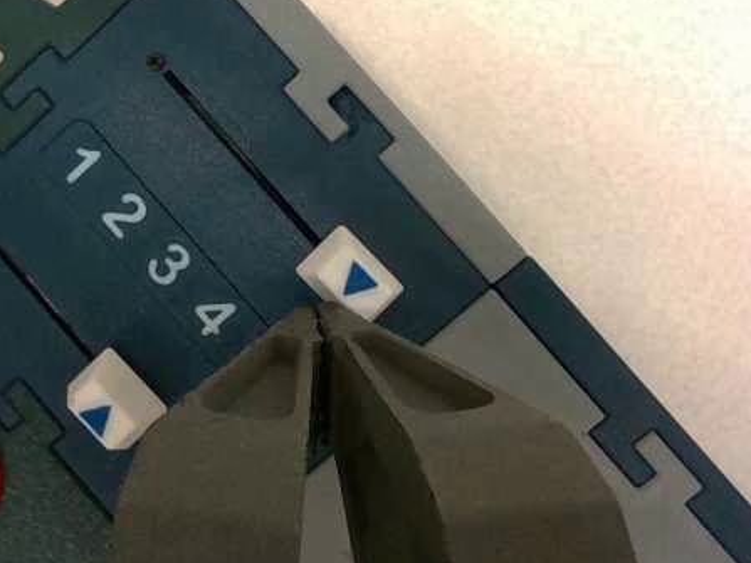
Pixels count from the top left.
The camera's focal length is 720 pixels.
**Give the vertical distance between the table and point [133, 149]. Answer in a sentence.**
Its height is 87 mm.

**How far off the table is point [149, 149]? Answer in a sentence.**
Its height is 87 mm.

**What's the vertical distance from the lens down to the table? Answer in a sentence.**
It's 243 mm up.

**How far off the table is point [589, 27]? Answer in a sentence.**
Its height is 0 mm.

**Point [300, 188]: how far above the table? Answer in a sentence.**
Its height is 87 mm.

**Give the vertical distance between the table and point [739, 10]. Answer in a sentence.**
Its height is 0 mm.

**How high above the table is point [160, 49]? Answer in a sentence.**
Its height is 87 mm.

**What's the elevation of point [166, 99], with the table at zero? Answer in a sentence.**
It's 87 mm up.

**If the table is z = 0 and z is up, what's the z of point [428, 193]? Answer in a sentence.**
It's 87 mm up.

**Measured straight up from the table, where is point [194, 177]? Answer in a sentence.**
It's 87 mm up.

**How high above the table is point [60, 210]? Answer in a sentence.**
It's 87 mm up.

